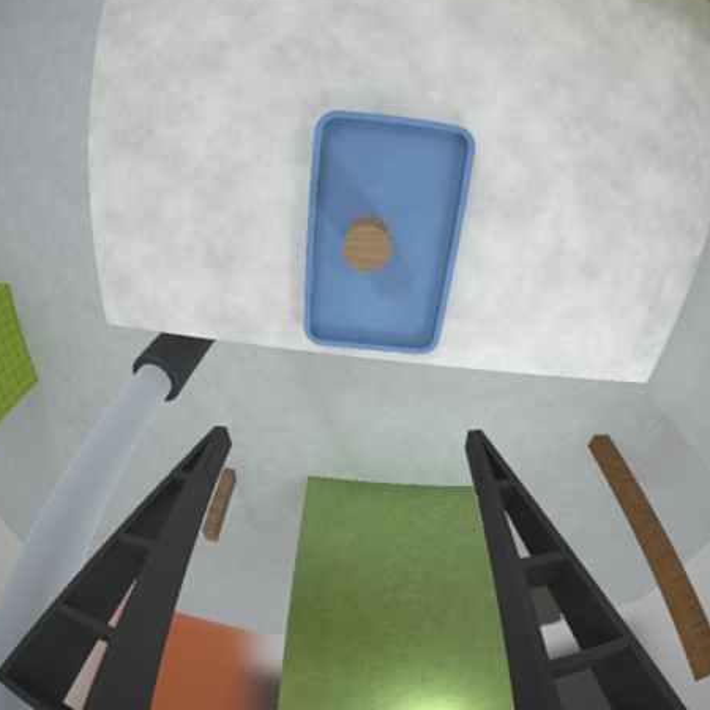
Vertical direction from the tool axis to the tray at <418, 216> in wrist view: Up.
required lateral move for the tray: Right.
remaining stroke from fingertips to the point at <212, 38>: 314 millimeters.
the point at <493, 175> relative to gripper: 144 millimeters right; 85 millimeters up; 326 millimeters forward.
